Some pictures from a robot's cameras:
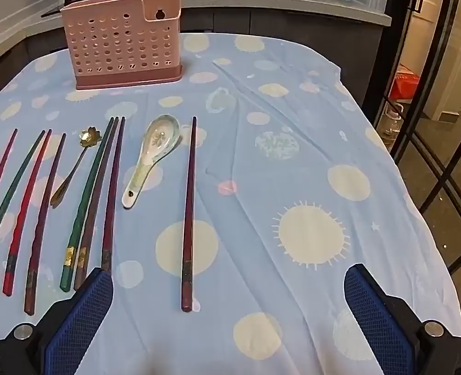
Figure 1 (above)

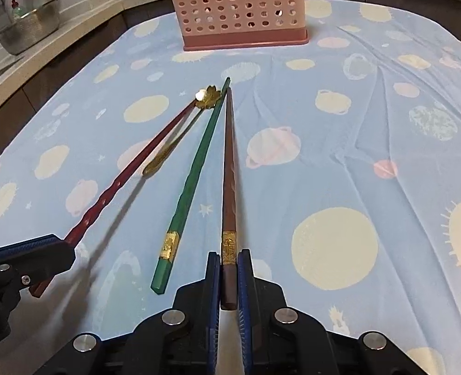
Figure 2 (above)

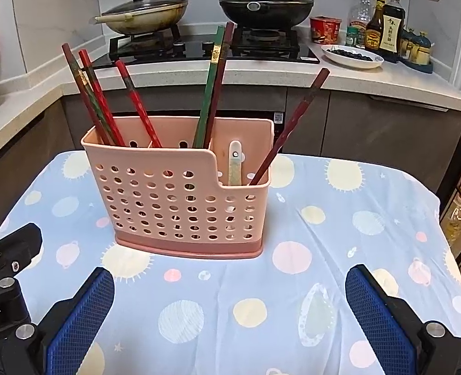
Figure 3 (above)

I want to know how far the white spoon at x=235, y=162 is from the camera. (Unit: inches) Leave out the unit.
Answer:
11.9
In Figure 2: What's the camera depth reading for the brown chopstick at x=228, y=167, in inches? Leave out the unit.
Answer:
7.9
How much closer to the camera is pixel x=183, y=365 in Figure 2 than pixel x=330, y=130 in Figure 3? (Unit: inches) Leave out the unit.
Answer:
28.3
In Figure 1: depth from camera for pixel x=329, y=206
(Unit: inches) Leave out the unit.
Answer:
10.4
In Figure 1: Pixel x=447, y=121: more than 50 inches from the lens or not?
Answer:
yes
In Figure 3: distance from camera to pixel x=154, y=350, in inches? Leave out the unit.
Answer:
9.3
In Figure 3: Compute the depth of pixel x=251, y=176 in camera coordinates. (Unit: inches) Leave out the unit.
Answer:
12.4
